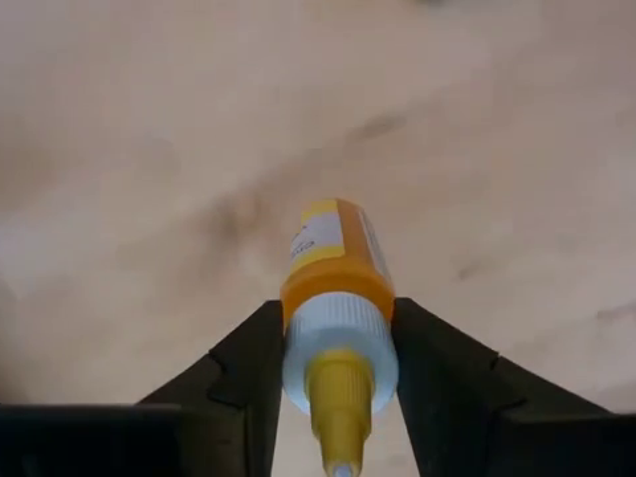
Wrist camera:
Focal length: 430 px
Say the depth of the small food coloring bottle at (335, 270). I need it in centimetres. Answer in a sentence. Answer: The small food coloring bottle at (335, 270) is at a depth of 9.6 centimetres.
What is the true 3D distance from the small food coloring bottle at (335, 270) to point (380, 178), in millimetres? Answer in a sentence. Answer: In the real scene, the small food coloring bottle at (335, 270) and point (380, 178) are separated by 129 millimetres, point to point.
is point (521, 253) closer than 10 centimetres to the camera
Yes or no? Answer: No
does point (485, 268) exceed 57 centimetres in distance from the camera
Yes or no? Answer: No
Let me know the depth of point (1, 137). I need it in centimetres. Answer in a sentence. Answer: The z-distance from the camera to point (1, 137) is 20.8 centimetres.
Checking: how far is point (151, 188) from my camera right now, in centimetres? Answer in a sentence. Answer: The range from the camera to point (151, 188) is 21.7 centimetres.
